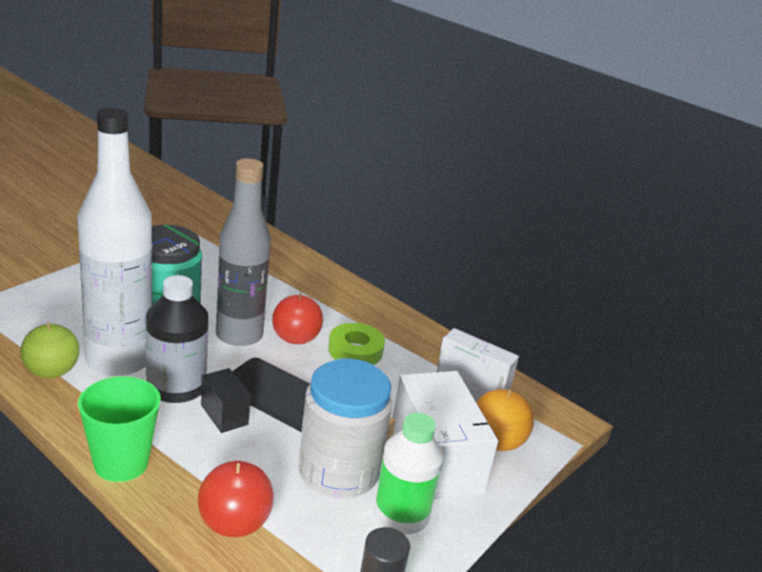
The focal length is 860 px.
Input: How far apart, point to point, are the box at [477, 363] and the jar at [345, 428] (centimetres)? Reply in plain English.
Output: ~23.3 cm
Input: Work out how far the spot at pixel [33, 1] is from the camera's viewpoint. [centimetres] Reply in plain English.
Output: Roughly 509.3 cm from the viewpoint.
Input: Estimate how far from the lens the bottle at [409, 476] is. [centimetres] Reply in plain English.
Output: It's roughly 80.2 cm from the lens.
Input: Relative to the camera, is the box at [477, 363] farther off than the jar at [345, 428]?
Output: yes
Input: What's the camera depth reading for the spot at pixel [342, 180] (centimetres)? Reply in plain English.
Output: The spot at pixel [342, 180] sits about 347.4 cm away.
